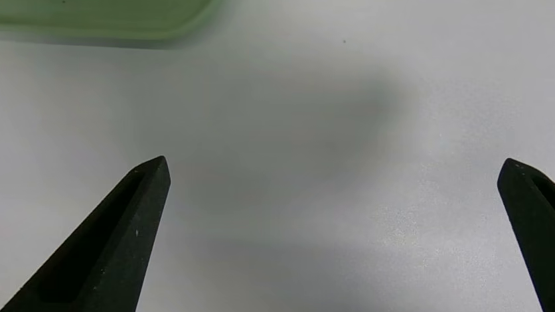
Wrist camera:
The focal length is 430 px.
Input: Camera distance of point column 134, row 208? Report lengths in centimetres.
Output: 10.4
Input: What distance is point column 303, row 202 from the camera at? Report lengths in centimetres.
Output: 21.3
Input: camera to point column 474, row 287 distance pls
Report lengths in centimetres.
Output: 21.0
